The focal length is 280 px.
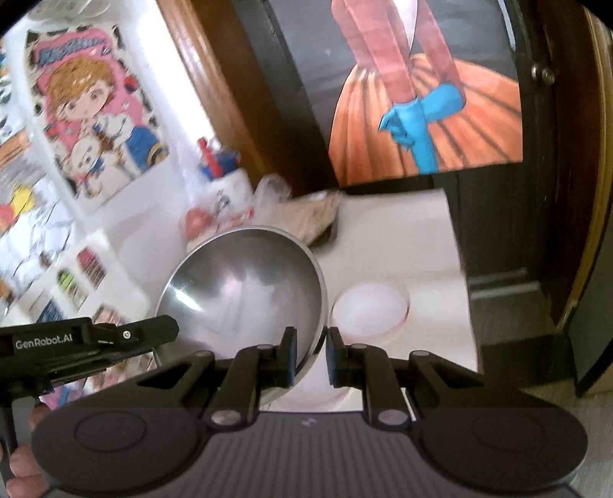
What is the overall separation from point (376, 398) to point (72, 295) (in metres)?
0.46

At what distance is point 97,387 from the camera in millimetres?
327

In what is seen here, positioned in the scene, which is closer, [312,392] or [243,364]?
[243,364]

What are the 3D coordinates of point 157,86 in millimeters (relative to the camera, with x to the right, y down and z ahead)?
(-345, -409, 479)

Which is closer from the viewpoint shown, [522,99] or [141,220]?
[141,220]

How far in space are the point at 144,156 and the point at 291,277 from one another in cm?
48.8

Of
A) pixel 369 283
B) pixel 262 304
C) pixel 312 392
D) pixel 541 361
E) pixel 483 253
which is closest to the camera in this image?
pixel 262 304

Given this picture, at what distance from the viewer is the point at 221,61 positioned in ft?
1.59

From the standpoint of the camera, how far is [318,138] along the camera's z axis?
0.77 metres

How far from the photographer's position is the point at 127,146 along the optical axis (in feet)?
1.40

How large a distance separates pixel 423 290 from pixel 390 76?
59.3 cm

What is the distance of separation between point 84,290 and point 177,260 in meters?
0.23

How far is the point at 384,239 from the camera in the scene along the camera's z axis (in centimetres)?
45.1

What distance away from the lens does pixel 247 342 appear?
17.8 centimetres

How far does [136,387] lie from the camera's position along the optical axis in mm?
61

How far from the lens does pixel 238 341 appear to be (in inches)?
7.06

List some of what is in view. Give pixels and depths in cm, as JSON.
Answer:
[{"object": "cartoon poster", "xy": [91, 114], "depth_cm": 34.0}]

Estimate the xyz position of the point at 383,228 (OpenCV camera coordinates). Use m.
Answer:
(0.127, -0.065, 0.477)
